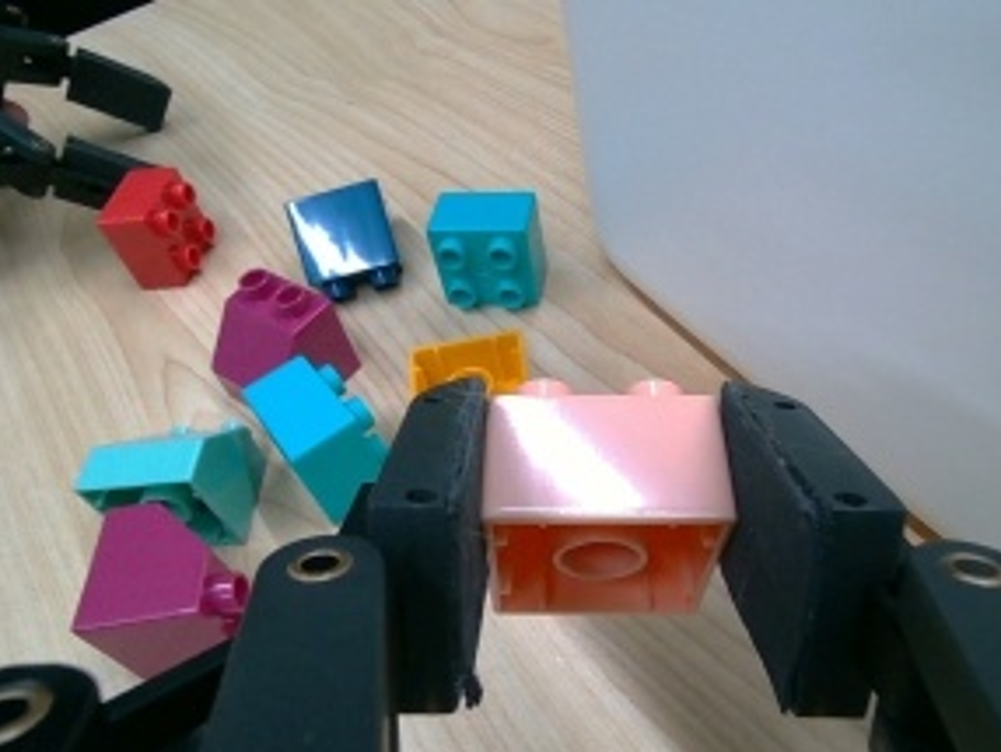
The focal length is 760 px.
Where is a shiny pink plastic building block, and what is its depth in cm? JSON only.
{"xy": [607, 491], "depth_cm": 9.7}
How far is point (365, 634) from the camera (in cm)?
6.2
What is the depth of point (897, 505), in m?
0.073
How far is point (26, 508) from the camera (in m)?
0.226
